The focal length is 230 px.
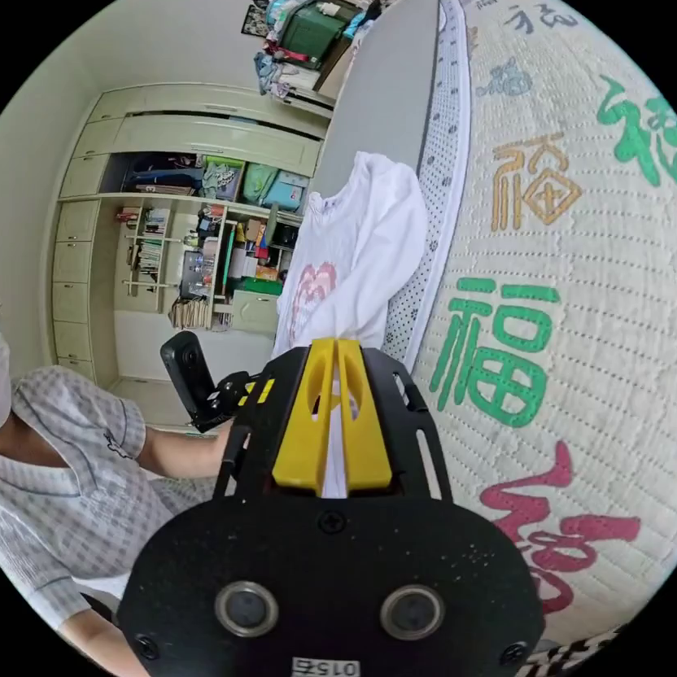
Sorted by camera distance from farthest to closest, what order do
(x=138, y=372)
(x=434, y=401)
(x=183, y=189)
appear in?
(x=138, y=372) → (x=183, y=189) → (x=434, y=401)

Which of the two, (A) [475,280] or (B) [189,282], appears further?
(B) [189,282]

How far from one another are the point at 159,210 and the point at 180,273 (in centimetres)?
102.7

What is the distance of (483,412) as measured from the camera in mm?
164

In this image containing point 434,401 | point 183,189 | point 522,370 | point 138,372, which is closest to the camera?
point 522,370

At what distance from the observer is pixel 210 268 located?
2593 mm

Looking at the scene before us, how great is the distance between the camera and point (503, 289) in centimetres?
15.9

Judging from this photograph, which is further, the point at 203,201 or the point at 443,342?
the point at 203,201

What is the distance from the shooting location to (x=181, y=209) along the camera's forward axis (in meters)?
2.447

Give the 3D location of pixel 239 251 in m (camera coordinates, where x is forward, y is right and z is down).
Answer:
(2.779, -1.314, -1.166)

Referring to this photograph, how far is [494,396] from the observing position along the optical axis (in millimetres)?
158

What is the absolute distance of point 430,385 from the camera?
227mm

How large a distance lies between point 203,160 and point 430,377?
3.501 meters

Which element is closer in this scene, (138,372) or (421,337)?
(421,337)

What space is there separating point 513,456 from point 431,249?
0.709 feet

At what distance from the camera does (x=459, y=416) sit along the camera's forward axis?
18.7 cm

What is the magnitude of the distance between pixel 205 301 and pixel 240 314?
1.629ft

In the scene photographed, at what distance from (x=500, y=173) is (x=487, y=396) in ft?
0.679

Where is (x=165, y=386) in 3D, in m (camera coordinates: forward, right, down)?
(3.074, -2.845, 0.751)

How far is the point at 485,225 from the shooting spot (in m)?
0.174

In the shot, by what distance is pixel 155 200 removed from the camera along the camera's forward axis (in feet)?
6.723

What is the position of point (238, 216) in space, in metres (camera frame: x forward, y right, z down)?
(2.503, -1.258, -1.553)

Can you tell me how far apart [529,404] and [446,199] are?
217 millimetres
